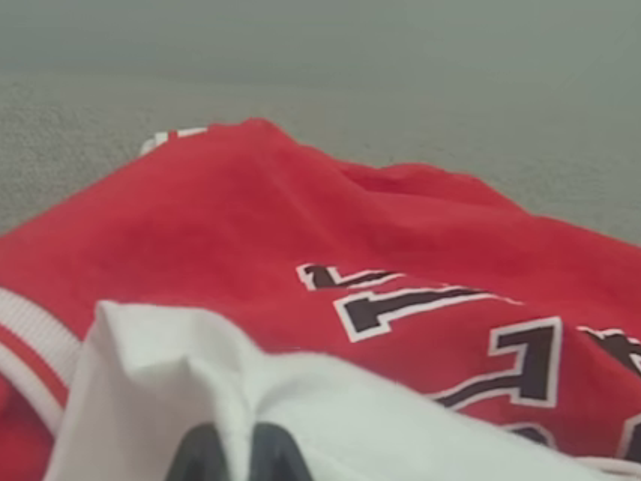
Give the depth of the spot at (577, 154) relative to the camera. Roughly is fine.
47 cm
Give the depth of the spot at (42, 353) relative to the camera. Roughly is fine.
13 cm
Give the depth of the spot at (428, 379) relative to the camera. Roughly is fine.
18 cm
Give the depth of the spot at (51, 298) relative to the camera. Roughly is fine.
14 cm
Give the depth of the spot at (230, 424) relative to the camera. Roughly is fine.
10 cm
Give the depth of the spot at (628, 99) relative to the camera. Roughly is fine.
95 cm
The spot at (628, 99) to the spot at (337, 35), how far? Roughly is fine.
42 cm
